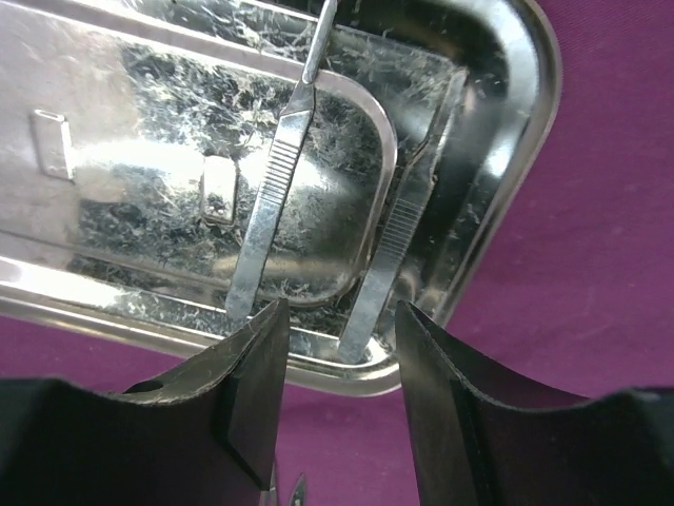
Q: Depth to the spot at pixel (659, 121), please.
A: 12.1 centimeters
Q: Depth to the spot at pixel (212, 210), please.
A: 15.2 centimeters
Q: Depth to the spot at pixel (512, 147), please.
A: 12.6 centimeters
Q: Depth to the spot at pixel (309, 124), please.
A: 13.1 centimeters
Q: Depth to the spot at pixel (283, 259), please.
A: 16.2 centimeters
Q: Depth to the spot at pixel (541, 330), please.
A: 16.9 centimeters
